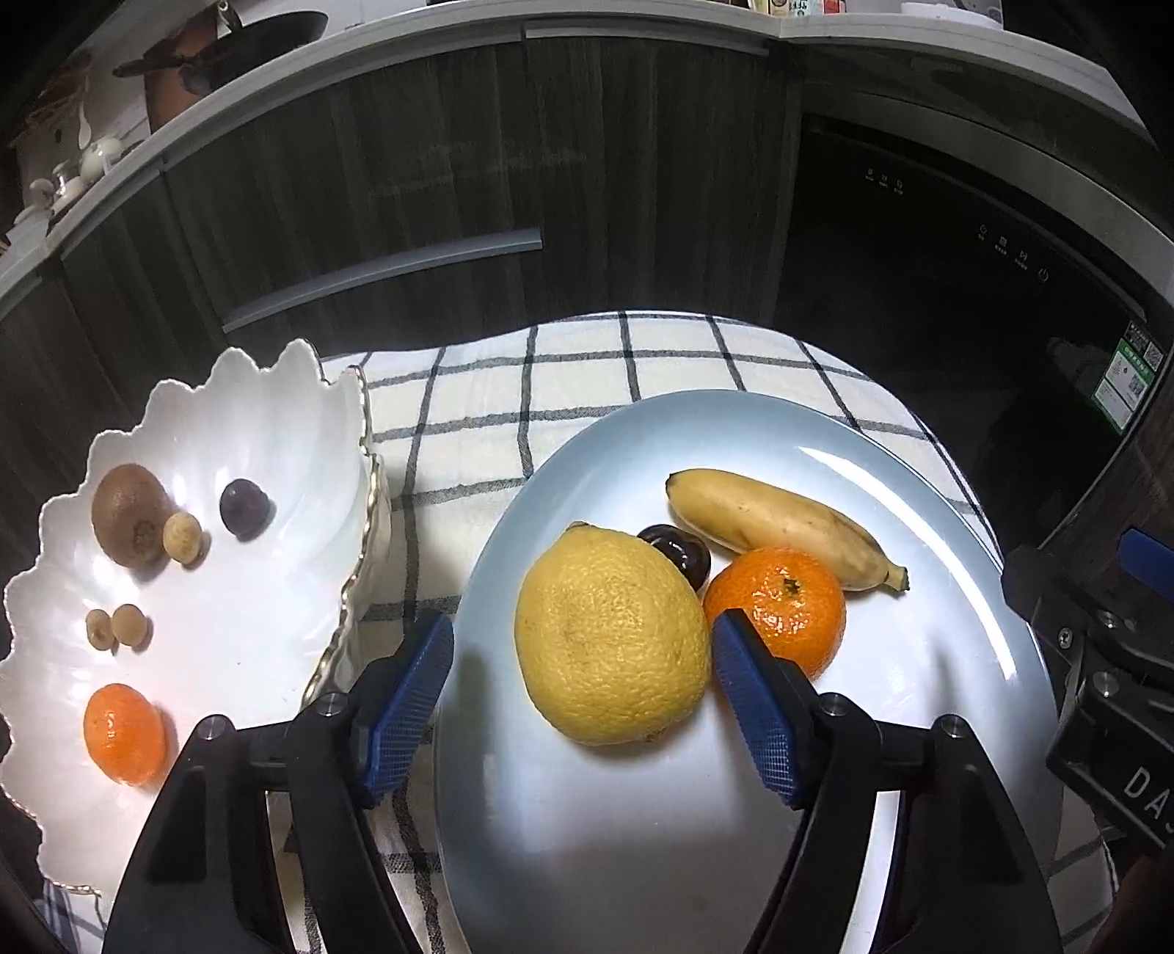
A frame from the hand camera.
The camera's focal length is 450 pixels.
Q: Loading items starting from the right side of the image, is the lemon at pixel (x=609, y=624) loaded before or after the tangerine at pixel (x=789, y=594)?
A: after
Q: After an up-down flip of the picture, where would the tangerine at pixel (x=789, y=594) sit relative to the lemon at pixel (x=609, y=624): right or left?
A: right
